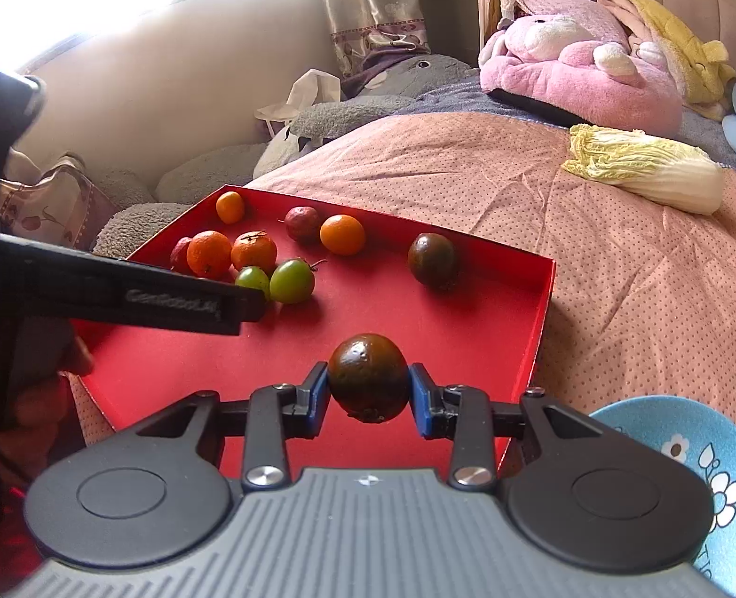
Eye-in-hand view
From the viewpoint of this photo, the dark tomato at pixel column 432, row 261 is 23.8 centimeters away.
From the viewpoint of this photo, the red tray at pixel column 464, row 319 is 23.2 centimeters away.
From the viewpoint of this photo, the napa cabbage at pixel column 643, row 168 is 27.7 centimeters away.
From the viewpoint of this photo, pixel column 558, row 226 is 28.5 centimeters away.
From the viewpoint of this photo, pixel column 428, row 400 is 10.1 centimeters away.
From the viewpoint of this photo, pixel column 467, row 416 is 8.1 centimeters away.
